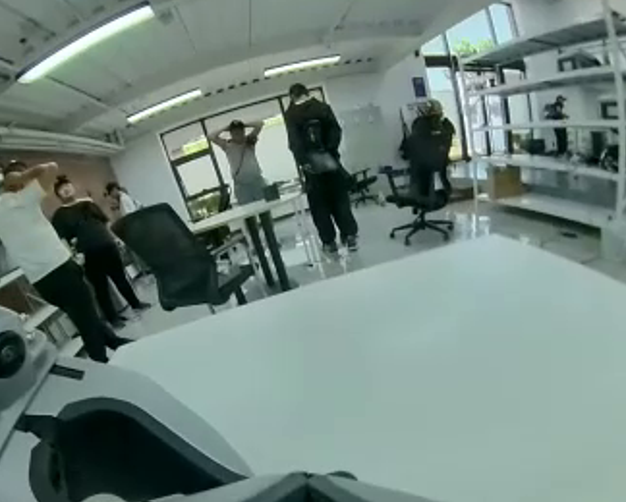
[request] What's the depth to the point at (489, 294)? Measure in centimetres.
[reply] about 27.2 cm
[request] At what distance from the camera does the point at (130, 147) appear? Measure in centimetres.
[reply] about 531.9 cm
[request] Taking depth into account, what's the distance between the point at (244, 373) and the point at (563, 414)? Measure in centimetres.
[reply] about 24.9 cm
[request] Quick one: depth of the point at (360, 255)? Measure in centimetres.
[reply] about 295.9 cm
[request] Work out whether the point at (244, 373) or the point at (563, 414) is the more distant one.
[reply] the point at (244, 373)
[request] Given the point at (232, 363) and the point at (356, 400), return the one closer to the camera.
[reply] the point at (356, 400)
